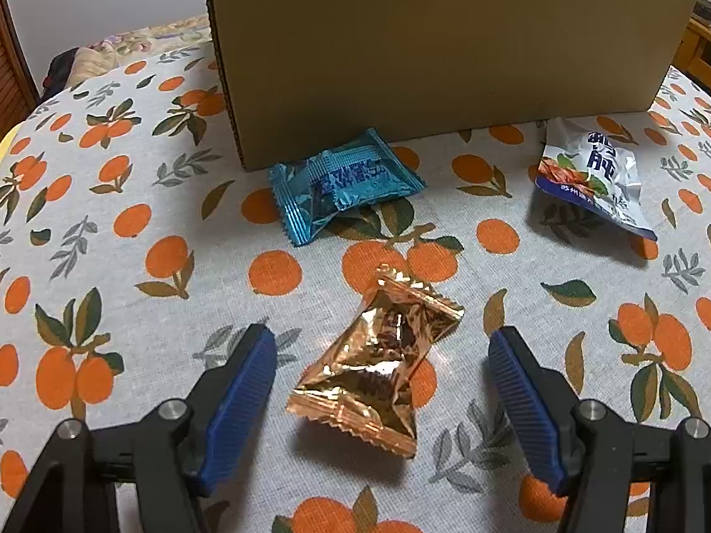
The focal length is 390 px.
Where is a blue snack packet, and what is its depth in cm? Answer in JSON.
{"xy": [357, 173], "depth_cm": 15.5}
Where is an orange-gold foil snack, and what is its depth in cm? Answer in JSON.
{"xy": [357, 388], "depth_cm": 9.6}
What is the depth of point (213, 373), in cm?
8.7
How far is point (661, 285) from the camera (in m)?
0.14
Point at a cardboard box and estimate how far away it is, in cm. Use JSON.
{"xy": [399, 14], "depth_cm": 13.6}
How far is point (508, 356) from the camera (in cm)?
9.9
